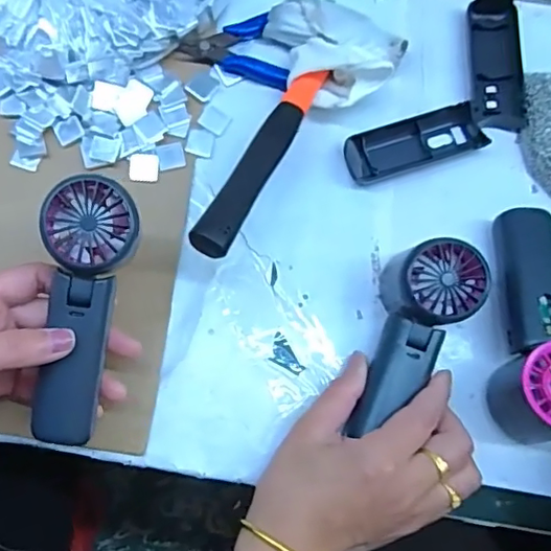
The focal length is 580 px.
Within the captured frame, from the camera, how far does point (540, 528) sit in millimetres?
413

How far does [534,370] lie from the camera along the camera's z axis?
391mm

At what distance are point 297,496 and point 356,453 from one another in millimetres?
44

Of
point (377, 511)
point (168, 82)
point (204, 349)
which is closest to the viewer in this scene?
point (377, 511)

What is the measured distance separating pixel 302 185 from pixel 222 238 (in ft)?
0.354

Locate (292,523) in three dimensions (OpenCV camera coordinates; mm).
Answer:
(9, 150, 347)

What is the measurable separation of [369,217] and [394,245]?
0.089 ft

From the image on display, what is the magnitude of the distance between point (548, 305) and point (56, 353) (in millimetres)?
317

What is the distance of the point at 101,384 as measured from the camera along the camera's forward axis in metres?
0.346

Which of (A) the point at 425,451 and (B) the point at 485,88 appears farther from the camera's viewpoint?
(B) the point at 485,88

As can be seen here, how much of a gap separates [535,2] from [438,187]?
0.192 meters

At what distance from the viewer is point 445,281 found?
39.6 cm

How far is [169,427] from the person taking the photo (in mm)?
389

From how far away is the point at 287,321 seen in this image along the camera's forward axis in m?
0.422

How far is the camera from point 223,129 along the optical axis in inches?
18.05

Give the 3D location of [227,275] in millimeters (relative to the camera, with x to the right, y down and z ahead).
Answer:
(-37, 1, 425)

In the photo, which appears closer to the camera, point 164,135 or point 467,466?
point 467,466

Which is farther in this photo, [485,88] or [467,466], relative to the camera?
[485,88]

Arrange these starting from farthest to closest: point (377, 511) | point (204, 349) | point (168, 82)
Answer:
point (168, 82)
point (204, 349)
point (377, 511)

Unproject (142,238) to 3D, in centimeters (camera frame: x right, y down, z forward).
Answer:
(-9.7, -2.6, 41.5)

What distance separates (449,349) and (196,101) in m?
0.260

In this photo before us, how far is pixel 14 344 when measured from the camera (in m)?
0.295

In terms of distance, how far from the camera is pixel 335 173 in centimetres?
46.1
